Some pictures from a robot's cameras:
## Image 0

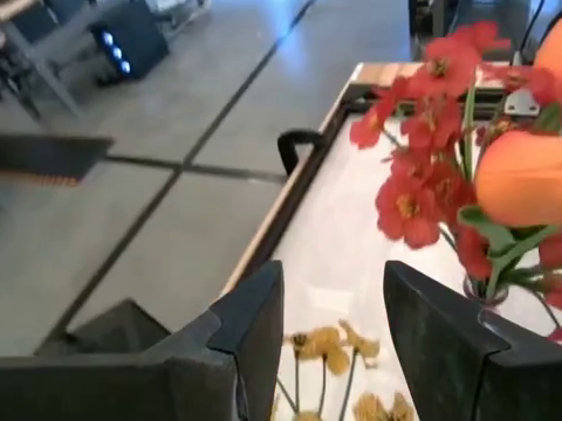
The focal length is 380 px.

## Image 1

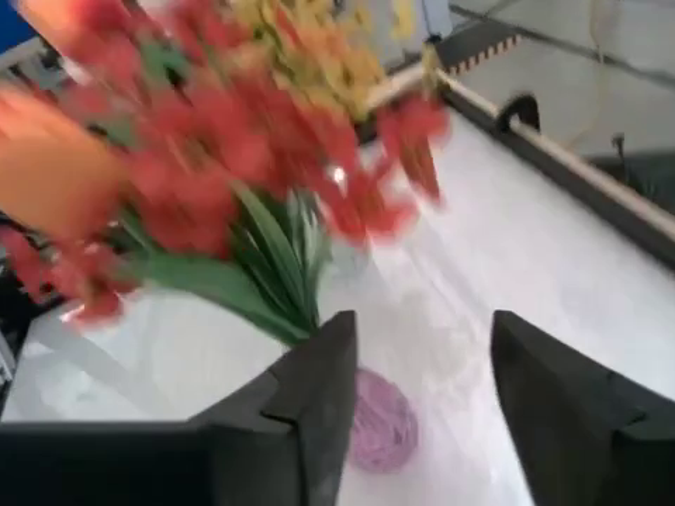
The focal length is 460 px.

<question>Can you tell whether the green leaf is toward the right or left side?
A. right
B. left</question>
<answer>B</answer>
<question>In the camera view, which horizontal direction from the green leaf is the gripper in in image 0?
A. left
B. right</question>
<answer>A</answer>
